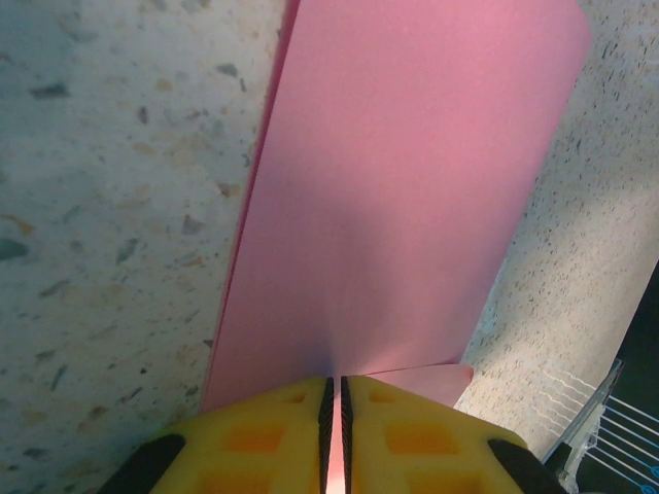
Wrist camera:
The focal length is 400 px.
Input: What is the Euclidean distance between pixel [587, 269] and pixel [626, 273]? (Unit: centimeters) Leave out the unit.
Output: 13.9
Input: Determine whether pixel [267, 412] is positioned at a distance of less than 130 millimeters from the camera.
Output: Yes.
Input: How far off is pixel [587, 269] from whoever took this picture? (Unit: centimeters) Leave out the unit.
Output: 23.3
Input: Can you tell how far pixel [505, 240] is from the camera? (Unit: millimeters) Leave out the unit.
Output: 133
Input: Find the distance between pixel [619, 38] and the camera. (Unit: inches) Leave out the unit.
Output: 5.6
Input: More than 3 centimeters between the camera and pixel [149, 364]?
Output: Yes.
